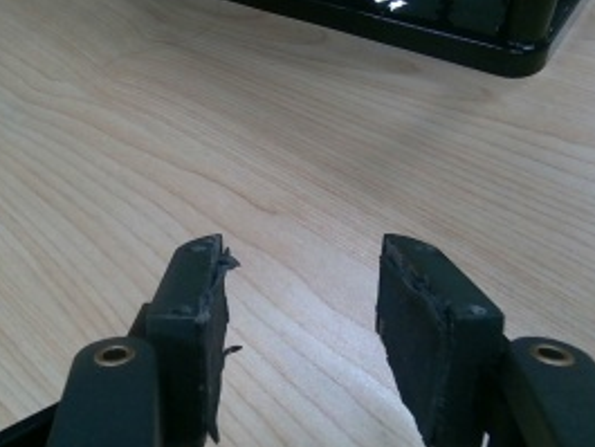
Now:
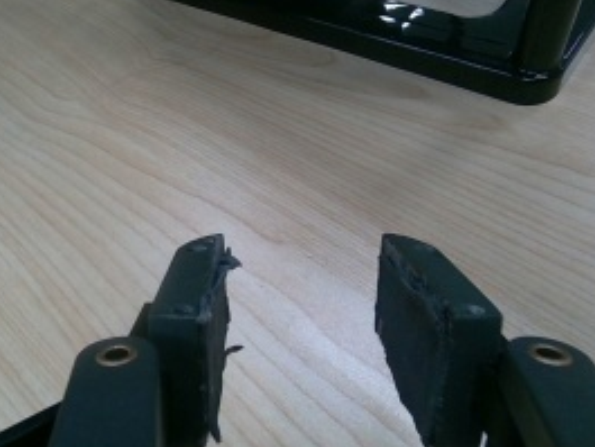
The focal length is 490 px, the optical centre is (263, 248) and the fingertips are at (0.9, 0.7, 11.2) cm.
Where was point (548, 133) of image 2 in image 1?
[536, 104]
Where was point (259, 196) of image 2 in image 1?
[254, 169]
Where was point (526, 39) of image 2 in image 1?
[513, 13]
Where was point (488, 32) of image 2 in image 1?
[476, 8]
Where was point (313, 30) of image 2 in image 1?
[304, 9]
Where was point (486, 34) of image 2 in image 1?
[474, 10]
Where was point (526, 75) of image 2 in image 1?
[514, 47]
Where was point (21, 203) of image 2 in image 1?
[15, 181]
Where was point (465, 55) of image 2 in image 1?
[455, 29]
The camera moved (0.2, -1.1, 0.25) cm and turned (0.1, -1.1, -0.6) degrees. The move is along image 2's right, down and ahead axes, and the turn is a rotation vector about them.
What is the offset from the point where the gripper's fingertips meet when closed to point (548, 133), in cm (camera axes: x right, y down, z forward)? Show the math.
In image 1: (536, 104)
Lens distortion: small
Without the rotation = (536, 104) rotated by (-0.1, 1.1, 0.6) degrees = (550, 106)
Shift in y = 106 - 133 = -27 px
Pixels from centre = 106 - 248 = -142 px
Depth = (focal length * move down - pixels from centre * move ahead) / shift = (490 * (-1.1) - (-142) * 0.25) / (-27) = (-539 - (-35.5)) / (-27) = -503.5 / (-27) = 18.6 cm
Right of the camera = (x - centre x) * depth / focal length = (548 - 263) * 18.6 / 490 = 10.8 cm
Down from the camera = (y - centre y) * depth / focal length = (133 - 248) * 18.6 / 490 = -4.4 cm
From the fingertips = (right, down, depth) - fingertips = (10.8, -4.4, 18.6) - (0.9, 0.7, 11.2) = (9.9, -5.1, 7.4) cm
Is that point where the fingertips would close? no
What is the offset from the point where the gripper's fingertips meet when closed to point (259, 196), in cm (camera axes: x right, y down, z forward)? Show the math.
In image 1: (254, 169)
Lens distortion: small
Without the rotation = (254, 169) rotated by (-0.1, 1.1, 0.6) degrees = (264, 170)
Shift in y = 170 - 196 = -26 px
Pixels from centre = 170 - 248 = -78 px
Depth = (focal length * move down - pixels from centre * move ahead) / shift = (490 * (-1.1) - (-78) * 0.25) / (-26) = (-539 - (-19.5)) / (-26) = -519.5 / (-26) = 20.0 cm
Right of the camera = (x - centre x) * depth / focal length = (259 - 263) * 20.0 / 490 = -0.2 cm
Down from the camera = (y - centre y) * depth / focal length = (196 - 248) * 20.0 / 490 = -2.1 cm
From the fingertips = (right, down, depth) - fingertips = (-0.2, -2.1, 20.0) - (0.9, 0.7, 11.2) = (-1.1, -2.8, 8.8) cm
Is that point where the fingertips would close? no
